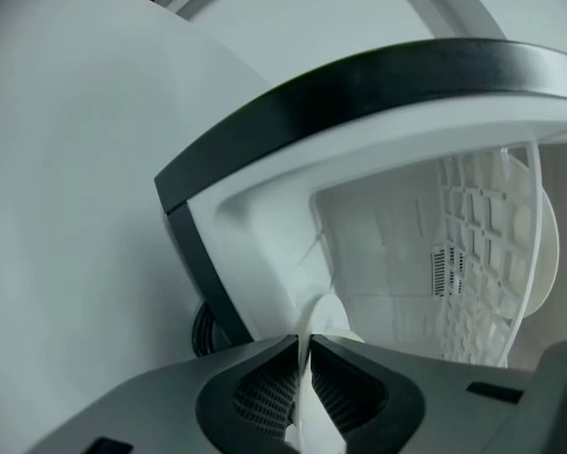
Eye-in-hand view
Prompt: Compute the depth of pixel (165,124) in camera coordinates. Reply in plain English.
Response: The estimated depth of pixel (165,124) from the camera is 14.1 centimeters.

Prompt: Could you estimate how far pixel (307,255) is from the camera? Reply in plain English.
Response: Seen from the camera, pixel (307,255) lies at a depth of 16.1 centimeters.

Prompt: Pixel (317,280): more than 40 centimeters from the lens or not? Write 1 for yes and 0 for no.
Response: 0

